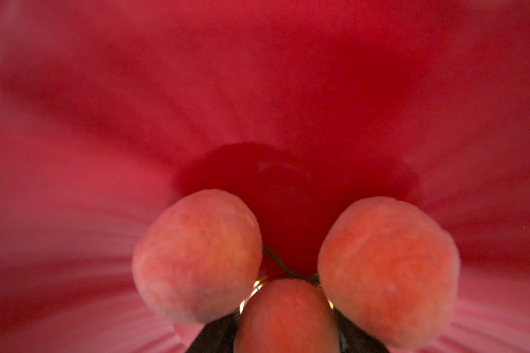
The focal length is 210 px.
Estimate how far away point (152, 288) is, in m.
0.060
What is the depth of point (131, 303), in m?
0.101
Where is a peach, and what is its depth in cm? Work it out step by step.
Location: (198, 256)
Opposite edges: (159, 216), (241, 301)
Span in pixels = √((241 - 159)² + (301 - 216)²) = 118 px
Actual span ≈ 3.7 cm
Distance from the camera = focal length × actual span / span in pixels = 210 × 3.7 / 118 = 6.6 cm
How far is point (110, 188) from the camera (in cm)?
7.0
